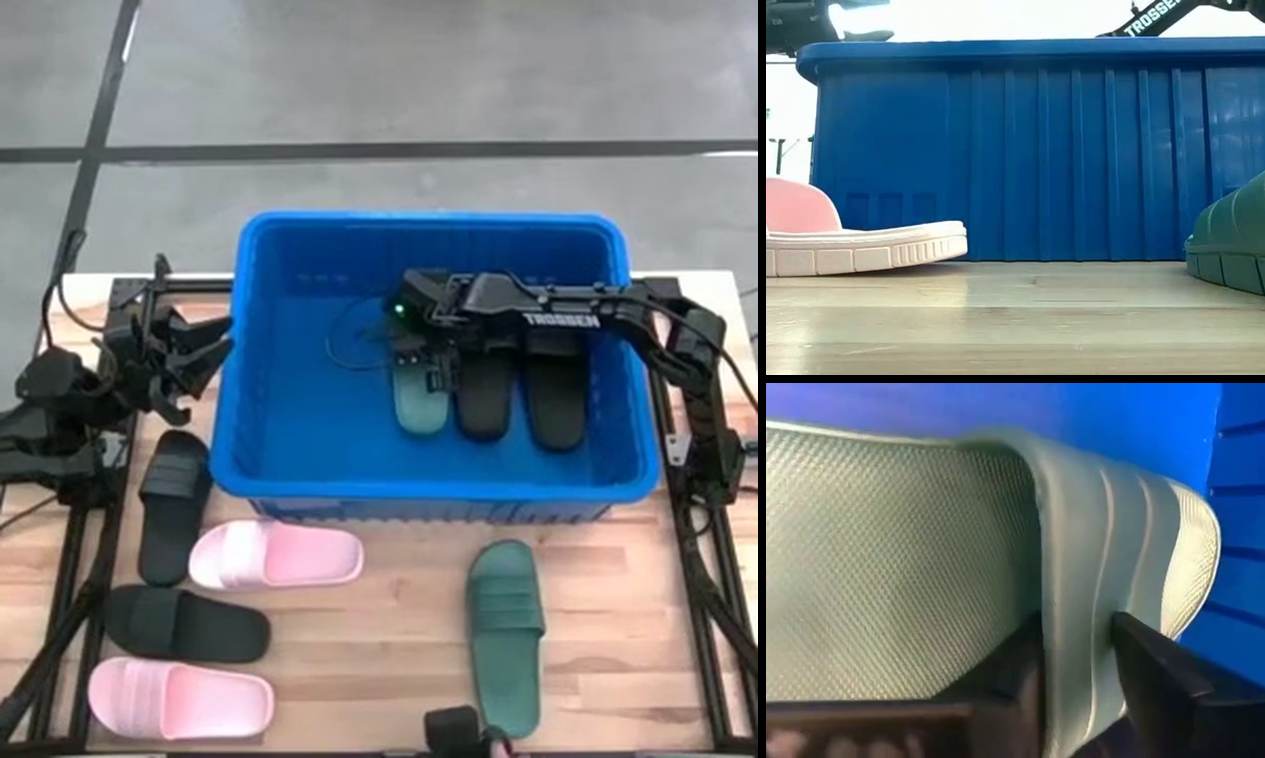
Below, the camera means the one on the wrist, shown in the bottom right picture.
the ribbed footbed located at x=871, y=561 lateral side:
left
